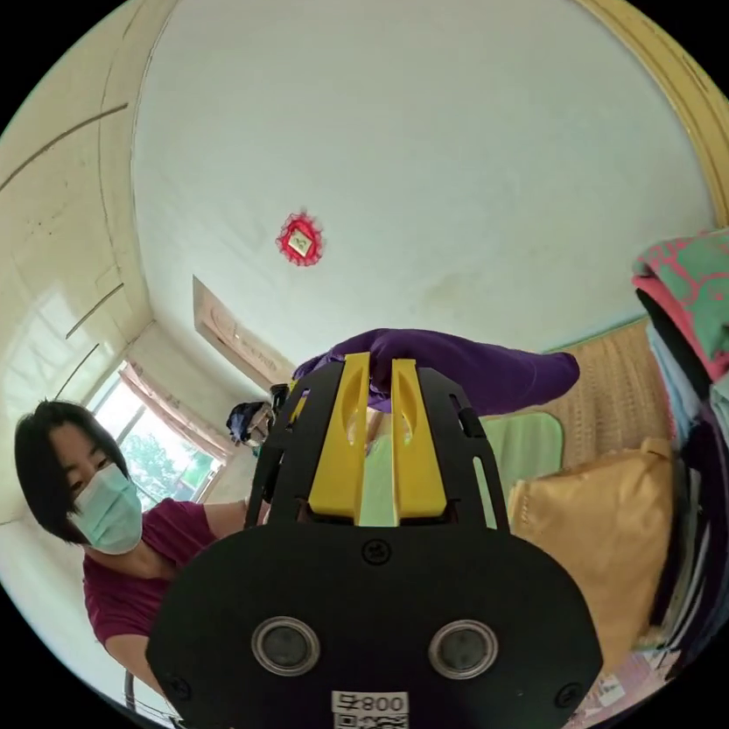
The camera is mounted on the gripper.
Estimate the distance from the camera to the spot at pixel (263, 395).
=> Approx. 107.7 inches.
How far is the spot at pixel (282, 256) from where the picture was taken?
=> Approx. 42.9 inches.
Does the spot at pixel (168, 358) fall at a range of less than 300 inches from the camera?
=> Yes.
